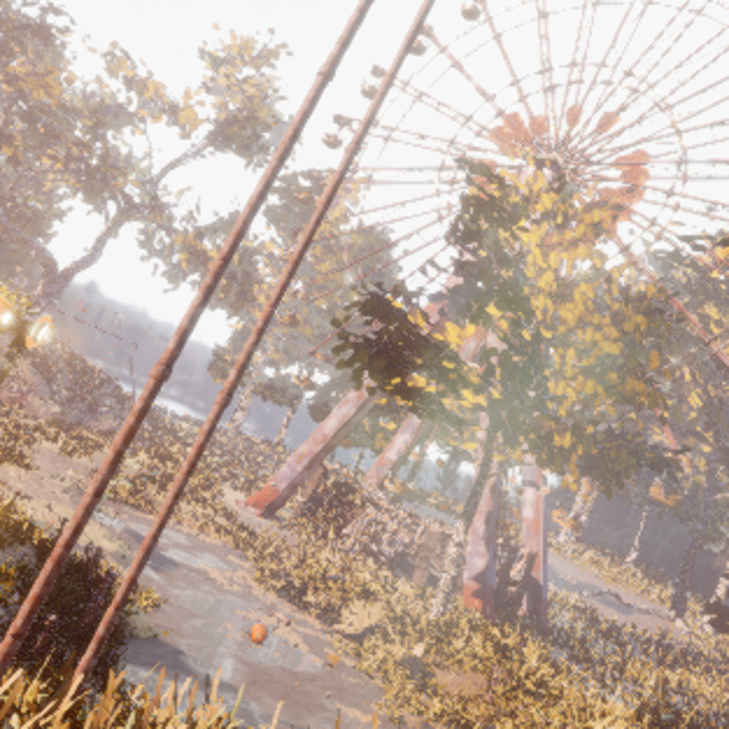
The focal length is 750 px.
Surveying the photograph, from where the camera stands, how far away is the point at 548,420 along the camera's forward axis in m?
26.4

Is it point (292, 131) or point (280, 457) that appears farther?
point (280, 457)

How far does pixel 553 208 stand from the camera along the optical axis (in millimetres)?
31210

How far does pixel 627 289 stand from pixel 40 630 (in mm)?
21042

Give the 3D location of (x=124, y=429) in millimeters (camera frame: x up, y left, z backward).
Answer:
(-559, 2386, -8426)

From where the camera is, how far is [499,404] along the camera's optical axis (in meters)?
26.1

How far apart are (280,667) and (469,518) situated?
423 inches

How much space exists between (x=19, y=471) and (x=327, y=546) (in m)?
18.0

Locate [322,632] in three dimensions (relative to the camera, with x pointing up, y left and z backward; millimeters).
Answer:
(-8556, 1089, -27696)

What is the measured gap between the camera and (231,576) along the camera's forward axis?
99.7ft

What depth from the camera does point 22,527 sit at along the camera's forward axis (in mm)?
19556

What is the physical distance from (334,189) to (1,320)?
20.5 ft

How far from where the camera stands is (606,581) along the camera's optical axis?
78488 mm

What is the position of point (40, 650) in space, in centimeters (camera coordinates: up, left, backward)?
(-449, 517, -1454)

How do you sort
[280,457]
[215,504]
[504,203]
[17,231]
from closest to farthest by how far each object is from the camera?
[504,203]
[215,504]
[17,231]
[280,457]

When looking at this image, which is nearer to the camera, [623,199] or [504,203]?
[504,203]

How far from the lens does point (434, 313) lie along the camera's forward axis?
4642cm

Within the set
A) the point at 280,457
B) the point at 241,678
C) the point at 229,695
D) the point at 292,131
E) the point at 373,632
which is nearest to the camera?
the point at 292,131

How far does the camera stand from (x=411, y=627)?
27902 mm

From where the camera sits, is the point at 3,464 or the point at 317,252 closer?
the point at 3,464

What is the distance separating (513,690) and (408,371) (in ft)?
35.6

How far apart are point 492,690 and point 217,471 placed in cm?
3270

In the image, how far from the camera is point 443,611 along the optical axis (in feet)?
97.3
